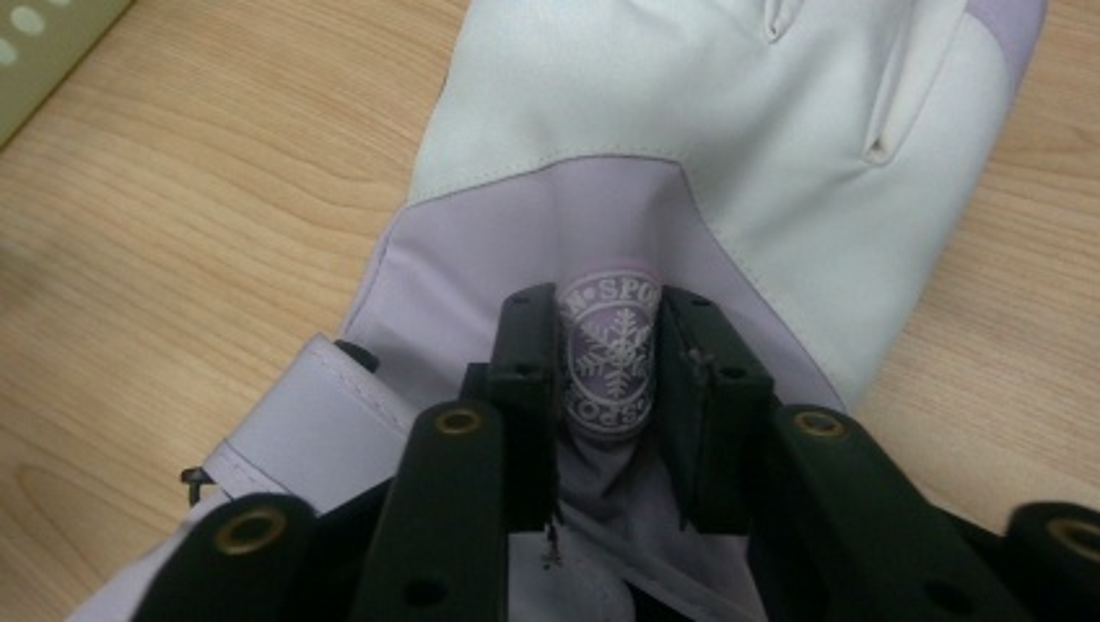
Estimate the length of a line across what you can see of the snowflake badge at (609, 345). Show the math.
True size ≈ 2.8 cm
Opposite edges: (609, 273), (609, 436)
Size in pixels = 436 - 273 = 163 px
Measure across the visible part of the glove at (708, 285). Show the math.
True size ≈ 11.7 cm
Opposite edges: (425, 145), (876, 368)
Size in pixels = √((876 - 425)² + (368 - 145)²) = 503 px
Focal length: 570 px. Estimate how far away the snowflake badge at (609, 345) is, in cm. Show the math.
Depth = focal length × true size / size in pixels = 570 × 2.8 / 163 = 9.8 cm
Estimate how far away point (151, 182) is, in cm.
20.2
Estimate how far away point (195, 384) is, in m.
0.174
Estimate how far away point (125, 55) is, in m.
0.224
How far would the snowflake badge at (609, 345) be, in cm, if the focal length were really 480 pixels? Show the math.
Depth = focal length × true size / size in pixels = 480 × 2.8 / 163 = 8.2 cm
